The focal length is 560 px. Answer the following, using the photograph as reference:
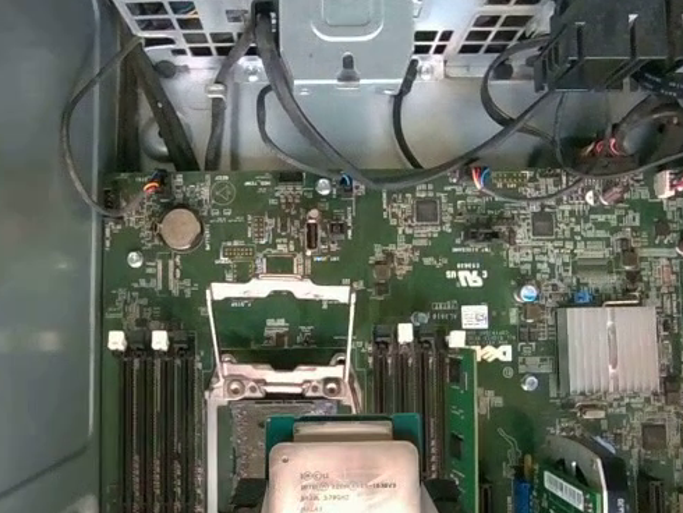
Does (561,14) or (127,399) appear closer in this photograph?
(561,14)

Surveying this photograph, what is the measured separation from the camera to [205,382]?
0.266 m

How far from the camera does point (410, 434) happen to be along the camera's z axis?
0.528ft

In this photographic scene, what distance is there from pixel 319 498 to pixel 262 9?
0.186 meters

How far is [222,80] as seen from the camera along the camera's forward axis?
0.294m

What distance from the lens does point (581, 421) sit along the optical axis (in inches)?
10.74

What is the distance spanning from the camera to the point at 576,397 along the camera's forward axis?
0.274 meters

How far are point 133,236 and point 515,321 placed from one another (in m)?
0.195

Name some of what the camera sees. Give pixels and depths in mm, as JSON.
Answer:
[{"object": "perforated metal cage", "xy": [344, 7], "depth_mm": 204}, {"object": "green board", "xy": [498, 237], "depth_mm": 271}, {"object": "coin battery", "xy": [179, 229], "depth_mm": 268}, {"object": "finned silver heatsink", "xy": [605, 349], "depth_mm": 267}, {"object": "cover", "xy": [280, 287], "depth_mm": 266}, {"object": "chip", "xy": [344, 509], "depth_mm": 151}]

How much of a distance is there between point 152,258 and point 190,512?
125 millimetres

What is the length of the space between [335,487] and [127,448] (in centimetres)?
14.7

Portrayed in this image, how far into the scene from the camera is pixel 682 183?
286mm

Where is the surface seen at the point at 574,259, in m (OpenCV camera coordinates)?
(0.116, 0.002, 0.282)

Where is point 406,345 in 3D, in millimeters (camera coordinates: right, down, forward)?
(30, 42, 261)

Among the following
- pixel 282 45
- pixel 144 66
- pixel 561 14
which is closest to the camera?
pixel 282 45

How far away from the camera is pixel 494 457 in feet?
0.882

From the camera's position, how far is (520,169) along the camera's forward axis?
0.939 ft

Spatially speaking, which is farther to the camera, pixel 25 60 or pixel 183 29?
pixel 183 29
